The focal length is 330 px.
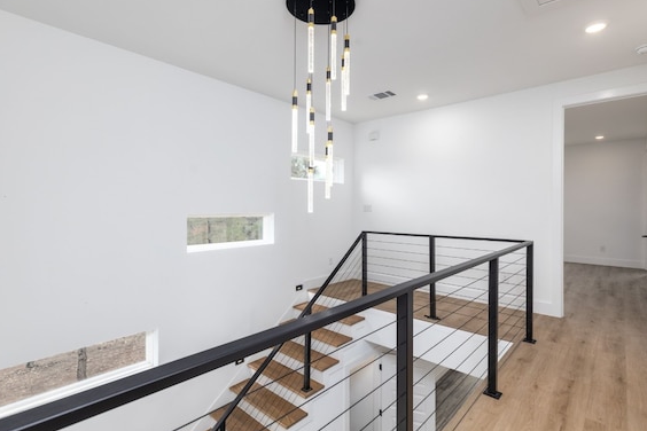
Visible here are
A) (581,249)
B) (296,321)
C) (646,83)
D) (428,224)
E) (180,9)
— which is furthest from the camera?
(581,249)

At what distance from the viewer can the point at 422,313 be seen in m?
3.75

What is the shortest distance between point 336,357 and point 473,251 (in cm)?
219

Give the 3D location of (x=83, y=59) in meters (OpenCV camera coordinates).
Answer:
(-1.98, -1.30, 2.78)

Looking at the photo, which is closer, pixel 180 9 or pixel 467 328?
pixel 180 9

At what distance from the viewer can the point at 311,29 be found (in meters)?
2.06

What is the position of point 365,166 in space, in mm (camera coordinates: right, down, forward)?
(698, -802, 5342)

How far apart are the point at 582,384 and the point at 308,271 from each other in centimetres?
324

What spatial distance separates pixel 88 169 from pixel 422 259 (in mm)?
3985

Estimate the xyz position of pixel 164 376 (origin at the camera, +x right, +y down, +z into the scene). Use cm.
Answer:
(-32, 32, 68)

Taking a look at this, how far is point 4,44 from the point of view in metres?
2.45

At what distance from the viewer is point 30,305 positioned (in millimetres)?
2560

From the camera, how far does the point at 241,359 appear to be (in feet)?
2.54

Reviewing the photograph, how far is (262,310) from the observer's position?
4.10 m

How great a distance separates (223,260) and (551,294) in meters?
3.66

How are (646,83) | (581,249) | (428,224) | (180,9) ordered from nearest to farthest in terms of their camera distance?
(180,9) < (646,83) < (428,224) < (581,249)

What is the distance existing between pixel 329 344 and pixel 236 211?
74.7 inches

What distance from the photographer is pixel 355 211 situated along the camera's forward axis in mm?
5504

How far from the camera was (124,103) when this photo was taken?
3.02 m

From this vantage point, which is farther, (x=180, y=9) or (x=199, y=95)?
(x=199, y=95)

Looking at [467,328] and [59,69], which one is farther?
[467,328]

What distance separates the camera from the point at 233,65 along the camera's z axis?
3.30 metres

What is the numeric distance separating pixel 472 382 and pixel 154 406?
4.89 m
